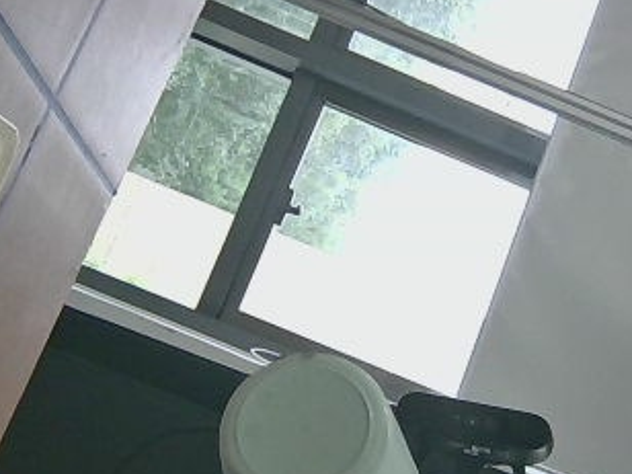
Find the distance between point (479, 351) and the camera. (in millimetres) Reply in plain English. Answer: From the viewpoint of this photo, point (479, 351) is 2371 mm away.
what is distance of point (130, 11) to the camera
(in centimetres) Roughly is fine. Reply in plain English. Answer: The range from the camera to point (130, 11) is 112 cm.
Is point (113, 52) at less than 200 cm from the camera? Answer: yes
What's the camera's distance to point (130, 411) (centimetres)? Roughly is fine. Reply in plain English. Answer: The camera is separated from point (130, 411) by 187 cm.
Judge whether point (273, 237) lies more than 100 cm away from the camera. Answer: yes
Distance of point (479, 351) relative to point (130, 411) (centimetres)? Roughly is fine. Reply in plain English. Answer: The distance separating point (130, 411) and point (479, 351) is roughly 92 cm.
